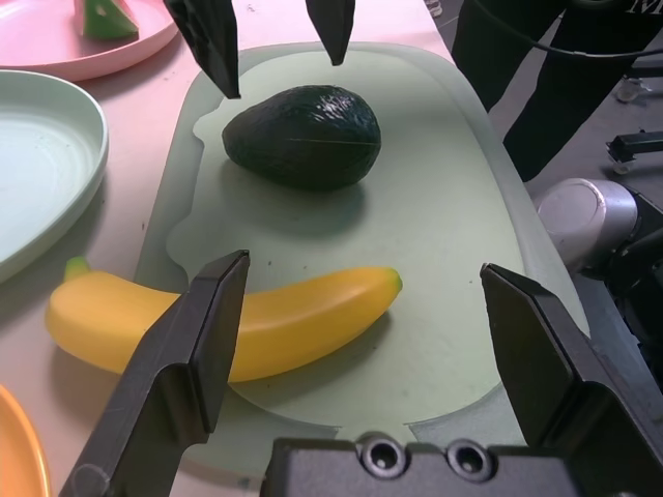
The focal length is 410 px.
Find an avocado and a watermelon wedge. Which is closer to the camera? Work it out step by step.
Avocado: pixel (312, 137), depth ≈ 19.9 cm
Watermelon wedge: pixel (102, 20), depth ≈ 33.5 cm
Depths: 19.9 < 33.5
Answer: avocado
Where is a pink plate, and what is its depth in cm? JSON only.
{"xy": [39, 40], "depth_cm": 33.9}
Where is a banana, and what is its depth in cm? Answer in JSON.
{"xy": [99, 313], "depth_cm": 15.2}
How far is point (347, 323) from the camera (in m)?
0.161
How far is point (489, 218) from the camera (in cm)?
22.7
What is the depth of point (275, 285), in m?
0.199
